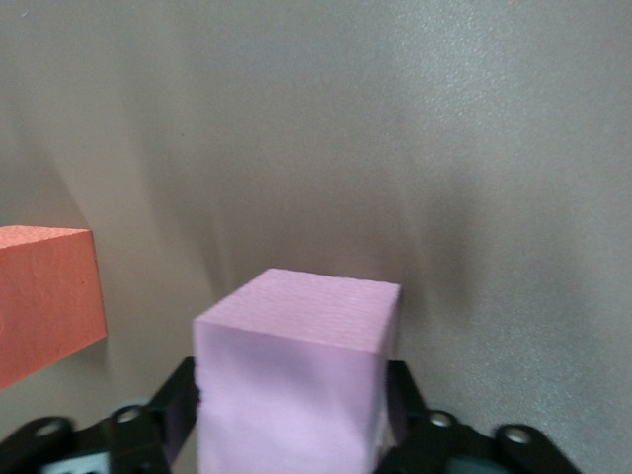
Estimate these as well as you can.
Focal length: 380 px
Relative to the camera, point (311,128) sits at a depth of 15.9 centimetres.
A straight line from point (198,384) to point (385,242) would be 8.8 centimetres long.
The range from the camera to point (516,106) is 13.5 centimetres.
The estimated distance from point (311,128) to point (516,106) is 7.7 centimetres.
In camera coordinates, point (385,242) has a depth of 15.9 centimetres.
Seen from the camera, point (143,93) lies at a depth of 17.9 centimetres.
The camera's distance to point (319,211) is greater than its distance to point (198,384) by 4.1 centimetres.
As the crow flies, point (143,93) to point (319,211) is 10.2 centimetres.
